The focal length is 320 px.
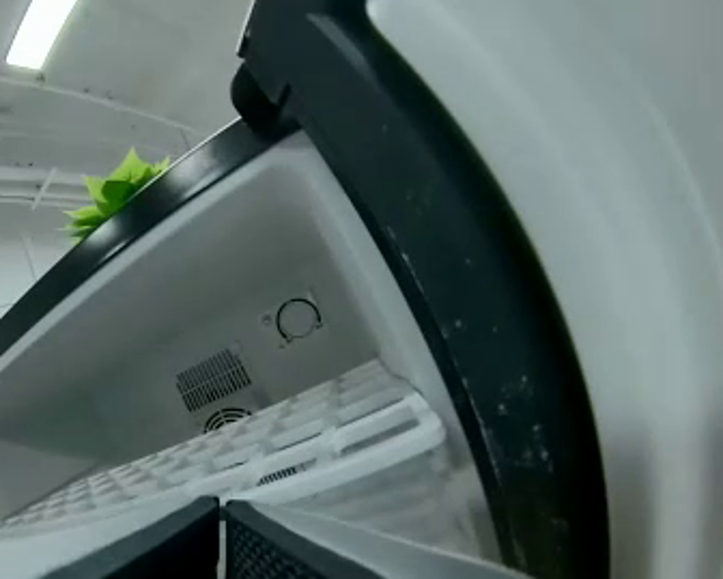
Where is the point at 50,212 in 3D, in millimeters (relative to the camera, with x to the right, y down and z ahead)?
(-2428, -776, 1852)

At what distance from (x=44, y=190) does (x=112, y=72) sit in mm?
1370

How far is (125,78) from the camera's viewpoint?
216.7 cm

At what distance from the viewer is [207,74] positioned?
2797mm

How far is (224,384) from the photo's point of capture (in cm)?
32.4

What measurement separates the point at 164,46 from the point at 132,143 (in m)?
0.938

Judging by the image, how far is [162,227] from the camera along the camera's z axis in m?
0.130

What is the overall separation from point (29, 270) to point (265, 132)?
2.599 metres

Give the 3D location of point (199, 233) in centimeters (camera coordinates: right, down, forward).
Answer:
(-7.6, -3.0, 14.5)

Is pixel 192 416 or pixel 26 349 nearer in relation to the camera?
pixel 26 349

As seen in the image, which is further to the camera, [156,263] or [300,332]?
[300,332]

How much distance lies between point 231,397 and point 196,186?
0.267 meters

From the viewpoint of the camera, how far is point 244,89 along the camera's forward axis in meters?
0.106

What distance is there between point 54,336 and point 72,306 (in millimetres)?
33

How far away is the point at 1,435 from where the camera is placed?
15.9 centimetres

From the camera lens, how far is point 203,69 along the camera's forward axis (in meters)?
2.710

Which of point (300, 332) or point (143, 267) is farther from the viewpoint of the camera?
point (300, 332)

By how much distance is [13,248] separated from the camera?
4.718 feet

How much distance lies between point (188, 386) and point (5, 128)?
2.609 m

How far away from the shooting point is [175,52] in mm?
2329

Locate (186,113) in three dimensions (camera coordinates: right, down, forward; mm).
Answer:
(-1721, -2012, 3039)
